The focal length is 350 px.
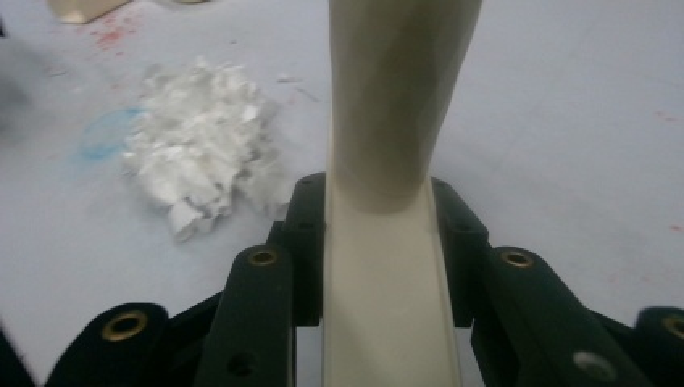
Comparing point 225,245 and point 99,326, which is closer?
point 99,326

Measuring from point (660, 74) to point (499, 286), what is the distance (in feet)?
0.859

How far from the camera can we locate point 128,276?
0.580 feet

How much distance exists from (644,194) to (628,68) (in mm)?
107

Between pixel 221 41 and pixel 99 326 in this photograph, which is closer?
pixel 99 326

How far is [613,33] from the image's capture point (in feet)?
0.847

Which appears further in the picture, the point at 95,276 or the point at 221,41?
the point at 221,41

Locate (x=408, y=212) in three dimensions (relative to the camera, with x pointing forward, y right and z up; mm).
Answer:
(89, 17, -5)

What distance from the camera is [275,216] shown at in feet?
0.621

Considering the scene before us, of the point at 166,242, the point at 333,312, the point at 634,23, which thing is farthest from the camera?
the point at 634,23

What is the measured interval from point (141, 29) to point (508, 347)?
36.9 cm

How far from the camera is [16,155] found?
233mm

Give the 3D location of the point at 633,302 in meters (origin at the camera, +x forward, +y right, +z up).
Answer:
(0.152, 0.127, -0.048)

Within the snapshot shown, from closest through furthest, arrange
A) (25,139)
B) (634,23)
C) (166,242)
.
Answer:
(166,242), (25,139), (634,23)

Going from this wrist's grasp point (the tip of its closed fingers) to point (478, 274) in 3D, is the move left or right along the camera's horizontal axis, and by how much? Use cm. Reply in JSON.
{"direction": "right", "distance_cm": 2.1}

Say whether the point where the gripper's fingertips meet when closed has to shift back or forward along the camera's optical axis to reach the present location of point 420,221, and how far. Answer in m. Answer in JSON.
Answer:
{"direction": "back", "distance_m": 0.026}

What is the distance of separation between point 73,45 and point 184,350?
0.355 m

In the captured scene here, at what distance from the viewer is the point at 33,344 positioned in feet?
0.530

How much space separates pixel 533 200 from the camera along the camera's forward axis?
0.602ft

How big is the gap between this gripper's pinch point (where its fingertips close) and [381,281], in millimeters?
37

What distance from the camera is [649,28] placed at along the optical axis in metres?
0.258

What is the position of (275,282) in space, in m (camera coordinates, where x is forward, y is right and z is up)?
(0.065, -0.012, -0.017)

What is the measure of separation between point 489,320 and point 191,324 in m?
0.058

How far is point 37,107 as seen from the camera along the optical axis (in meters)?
0.261

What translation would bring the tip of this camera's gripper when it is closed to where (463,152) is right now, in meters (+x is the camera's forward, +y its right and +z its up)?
(0.093, 0.063, 0.030)

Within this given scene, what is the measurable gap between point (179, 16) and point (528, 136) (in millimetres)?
309

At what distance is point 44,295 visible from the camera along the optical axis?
0.174 metres
